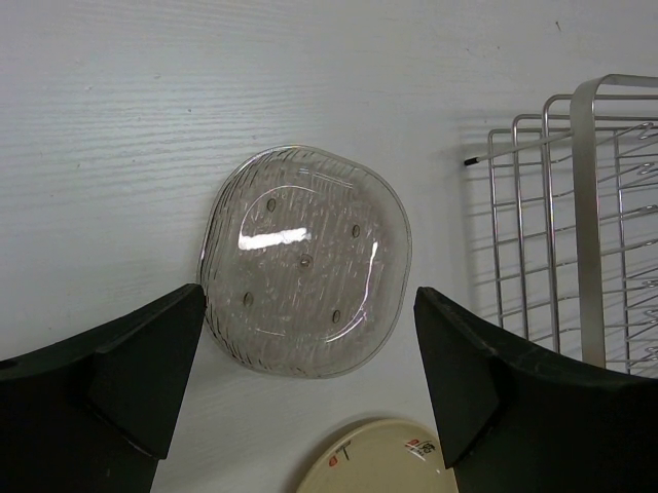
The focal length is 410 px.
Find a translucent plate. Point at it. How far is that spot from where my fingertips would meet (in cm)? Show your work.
Where the fingertips would meet: pixel (306, 295), depth ≈ 14.9 cm
Translucent plate: pixel (304, 264), depth ≈ 27.5 cm
Forward = object depth − fingertip depth = 27.5 − 14.9 = 12.6 cm
Right of the fingertips ≈ -0.6 cm
Down from the fingertips ≈ -0.7 cm
Distance = √(forward² + right² + down²) = √(12.6² + (-0.6)² + (-0.7)²) = 12.6 cm
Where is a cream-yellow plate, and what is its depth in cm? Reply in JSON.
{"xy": [392, 456], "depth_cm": 30.7}
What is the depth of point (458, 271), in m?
0.34
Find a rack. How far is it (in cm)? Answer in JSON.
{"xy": [574, 166], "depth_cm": 23.8}
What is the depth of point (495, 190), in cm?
34.8
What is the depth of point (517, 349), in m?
0.09
